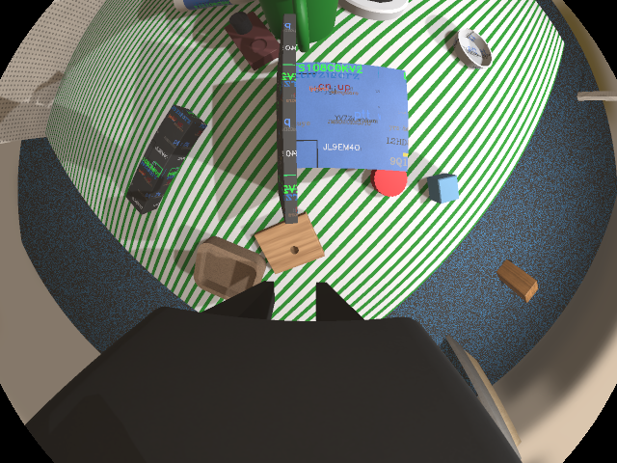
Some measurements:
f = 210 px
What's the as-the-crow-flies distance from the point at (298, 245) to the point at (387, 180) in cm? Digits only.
11.6
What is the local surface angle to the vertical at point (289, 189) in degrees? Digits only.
80
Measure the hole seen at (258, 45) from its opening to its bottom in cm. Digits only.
0.3
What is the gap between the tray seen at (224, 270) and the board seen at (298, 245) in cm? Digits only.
0.7
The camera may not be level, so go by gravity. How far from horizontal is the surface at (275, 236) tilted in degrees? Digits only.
0
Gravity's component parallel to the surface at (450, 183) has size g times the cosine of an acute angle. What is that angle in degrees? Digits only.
90
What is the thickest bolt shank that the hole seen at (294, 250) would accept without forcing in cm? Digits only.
1.0
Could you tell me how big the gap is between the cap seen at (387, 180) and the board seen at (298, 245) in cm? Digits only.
7.6
